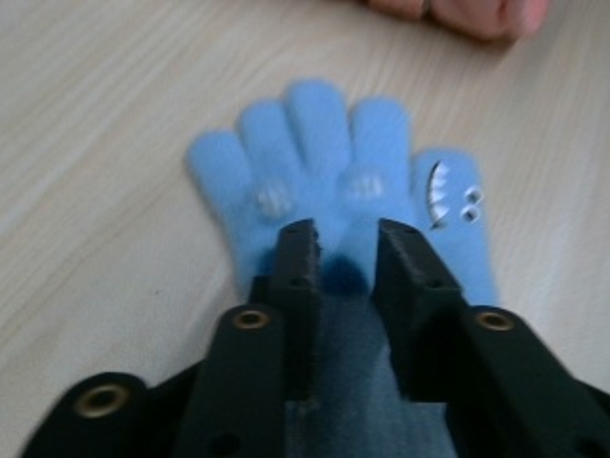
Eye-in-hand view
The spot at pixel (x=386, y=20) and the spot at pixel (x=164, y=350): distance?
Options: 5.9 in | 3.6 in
5.9 in
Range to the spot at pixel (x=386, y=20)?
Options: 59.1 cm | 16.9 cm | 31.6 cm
16.9 cm
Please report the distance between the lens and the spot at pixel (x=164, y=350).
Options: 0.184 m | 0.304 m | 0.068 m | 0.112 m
0.112 m
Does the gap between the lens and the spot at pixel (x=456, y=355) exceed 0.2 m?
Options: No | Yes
No
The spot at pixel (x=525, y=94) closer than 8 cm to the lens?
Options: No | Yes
No
